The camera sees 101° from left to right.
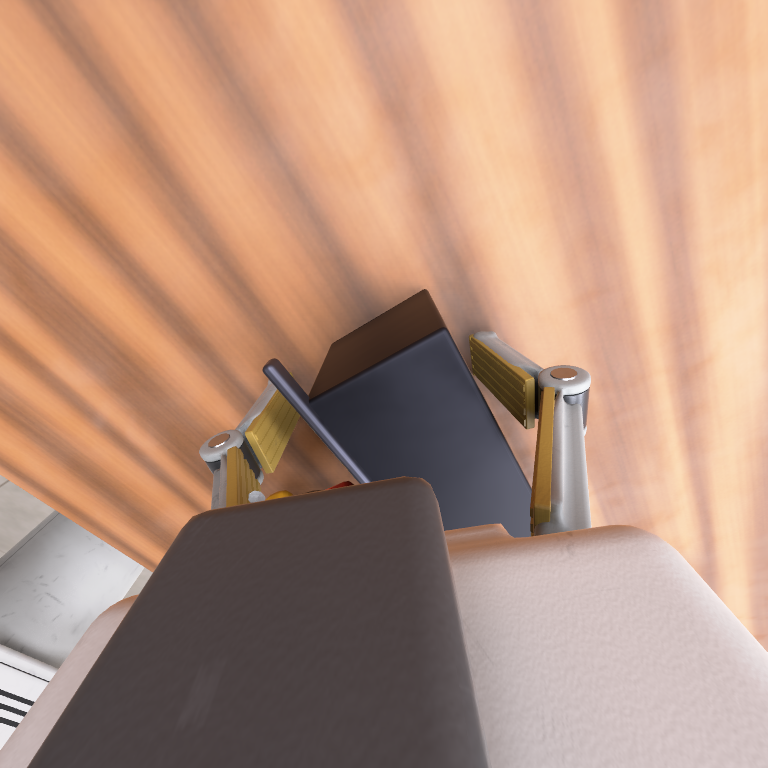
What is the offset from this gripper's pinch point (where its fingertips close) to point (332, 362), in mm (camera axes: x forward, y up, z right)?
(-31, 7, -24)

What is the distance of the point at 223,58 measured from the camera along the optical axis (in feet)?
0.395

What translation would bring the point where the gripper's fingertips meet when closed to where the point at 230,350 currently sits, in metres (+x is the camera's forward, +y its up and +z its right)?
(0.005, 0.017, -0.088)

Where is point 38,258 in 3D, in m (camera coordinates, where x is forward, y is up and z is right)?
(0.156, 0.062, -0.171)

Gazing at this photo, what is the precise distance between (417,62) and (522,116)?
4.6 centimetres

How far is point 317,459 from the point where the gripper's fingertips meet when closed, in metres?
0.083

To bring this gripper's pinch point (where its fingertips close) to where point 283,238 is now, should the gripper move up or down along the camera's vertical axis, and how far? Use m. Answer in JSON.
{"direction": "up", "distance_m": 0.067}

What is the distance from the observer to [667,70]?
120mm

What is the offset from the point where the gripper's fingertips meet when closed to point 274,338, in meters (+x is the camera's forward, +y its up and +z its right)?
(0.001, 0.023, -0.062)

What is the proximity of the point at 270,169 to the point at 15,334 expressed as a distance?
0.569ft

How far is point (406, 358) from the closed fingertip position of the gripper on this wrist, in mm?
66

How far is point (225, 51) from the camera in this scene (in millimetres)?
119

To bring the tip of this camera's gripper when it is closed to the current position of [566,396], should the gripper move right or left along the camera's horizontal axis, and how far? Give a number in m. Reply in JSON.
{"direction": "right", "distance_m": 0.063}

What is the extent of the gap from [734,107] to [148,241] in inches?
10.15

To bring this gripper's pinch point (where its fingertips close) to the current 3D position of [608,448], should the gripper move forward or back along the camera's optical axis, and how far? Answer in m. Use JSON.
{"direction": "forward", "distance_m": 0.034}

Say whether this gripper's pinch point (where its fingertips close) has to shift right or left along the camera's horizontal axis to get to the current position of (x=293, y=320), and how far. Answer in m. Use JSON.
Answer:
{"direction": "left", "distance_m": 0.050}

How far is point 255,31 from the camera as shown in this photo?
4.60 inches

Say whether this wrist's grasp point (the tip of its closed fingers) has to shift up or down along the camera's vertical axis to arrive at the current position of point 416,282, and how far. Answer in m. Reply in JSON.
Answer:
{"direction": "up", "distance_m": 0.049}

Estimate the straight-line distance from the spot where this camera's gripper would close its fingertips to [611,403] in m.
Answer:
0.139

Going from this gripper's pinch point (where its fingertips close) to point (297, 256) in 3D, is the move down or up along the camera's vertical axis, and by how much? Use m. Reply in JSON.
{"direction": "up", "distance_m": 0.060}
